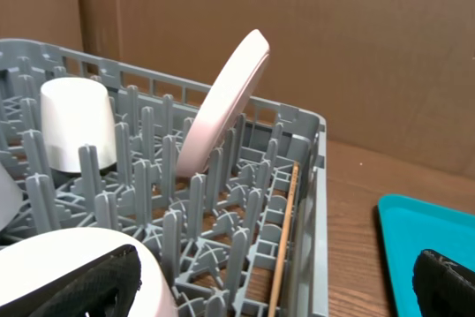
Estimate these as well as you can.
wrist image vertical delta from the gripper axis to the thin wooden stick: Down: 13.5 centimeters
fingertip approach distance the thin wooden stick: 10.8 centimeters
